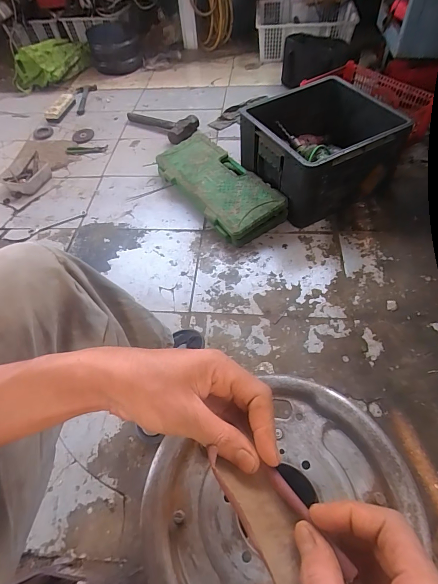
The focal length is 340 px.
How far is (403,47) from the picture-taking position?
118.1 centimetres

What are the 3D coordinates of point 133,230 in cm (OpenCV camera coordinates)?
(-27.2, -19.7, 107.3)

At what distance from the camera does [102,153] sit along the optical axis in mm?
1339

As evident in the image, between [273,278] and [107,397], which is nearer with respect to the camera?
[107,397]

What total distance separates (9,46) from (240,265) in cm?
218.1

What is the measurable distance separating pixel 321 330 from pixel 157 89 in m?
1.44

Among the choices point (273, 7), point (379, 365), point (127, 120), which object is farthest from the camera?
point (273, 7)

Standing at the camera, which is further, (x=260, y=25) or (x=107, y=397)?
(x=260, y=25)

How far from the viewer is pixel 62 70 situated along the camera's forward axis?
1.68m

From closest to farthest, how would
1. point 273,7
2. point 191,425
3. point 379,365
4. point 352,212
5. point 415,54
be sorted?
point 191,425
point 379,365
point 352,212
point 415,54
point 273,7

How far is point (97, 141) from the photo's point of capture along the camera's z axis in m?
1.40

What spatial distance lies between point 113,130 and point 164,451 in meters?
1.41

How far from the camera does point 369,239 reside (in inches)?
37.76

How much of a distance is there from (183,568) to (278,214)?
837 mm

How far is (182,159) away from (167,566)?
1.09m

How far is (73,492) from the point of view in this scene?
2.102 feet

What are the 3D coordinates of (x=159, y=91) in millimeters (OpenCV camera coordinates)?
(-285, -958, 1606)

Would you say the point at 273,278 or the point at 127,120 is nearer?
the point at 273,278

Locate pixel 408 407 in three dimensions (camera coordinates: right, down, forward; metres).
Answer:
(0.385, 0.234, 0.684)

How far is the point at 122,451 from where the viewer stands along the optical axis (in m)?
0.68

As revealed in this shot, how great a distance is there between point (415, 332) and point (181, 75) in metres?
1.62

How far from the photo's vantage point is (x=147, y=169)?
1.25 m

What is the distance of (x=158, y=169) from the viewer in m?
1.19
